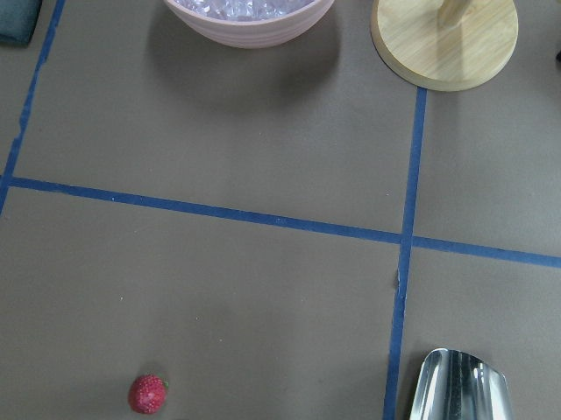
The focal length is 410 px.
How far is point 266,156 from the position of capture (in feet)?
1.319

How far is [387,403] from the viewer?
0.356m

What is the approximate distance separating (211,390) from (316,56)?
0.341m

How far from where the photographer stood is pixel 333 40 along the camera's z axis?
424 mm

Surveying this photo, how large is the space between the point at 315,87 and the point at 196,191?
0.523 feet

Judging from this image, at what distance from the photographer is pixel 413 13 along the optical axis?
41.5cm

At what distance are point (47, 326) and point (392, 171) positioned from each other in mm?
357

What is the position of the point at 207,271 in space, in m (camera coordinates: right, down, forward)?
(-0.070, 0.059, 0.382)

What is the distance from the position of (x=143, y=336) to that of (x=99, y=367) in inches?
1.87

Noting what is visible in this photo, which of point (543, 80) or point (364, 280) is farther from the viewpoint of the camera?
point (543, 80)

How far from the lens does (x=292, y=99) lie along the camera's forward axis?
0.413 metres

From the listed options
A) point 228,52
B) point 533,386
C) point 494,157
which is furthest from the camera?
point 228,52

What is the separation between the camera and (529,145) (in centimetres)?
39.8

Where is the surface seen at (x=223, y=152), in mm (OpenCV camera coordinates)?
(-58, -56, 404)

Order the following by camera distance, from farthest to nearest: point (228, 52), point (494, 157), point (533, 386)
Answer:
point (228, 52) → point (494, 157) → point (533, 386)

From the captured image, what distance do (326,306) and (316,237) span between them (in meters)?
0.065

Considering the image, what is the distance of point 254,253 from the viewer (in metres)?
0.384

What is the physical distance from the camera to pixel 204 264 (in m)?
0.383

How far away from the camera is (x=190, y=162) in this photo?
403 mm

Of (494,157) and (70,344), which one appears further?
(494,157)

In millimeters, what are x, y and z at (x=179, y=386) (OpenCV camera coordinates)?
(-92, 160, 363)

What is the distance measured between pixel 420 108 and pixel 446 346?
0.756 ft

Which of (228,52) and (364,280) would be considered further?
(228,52)
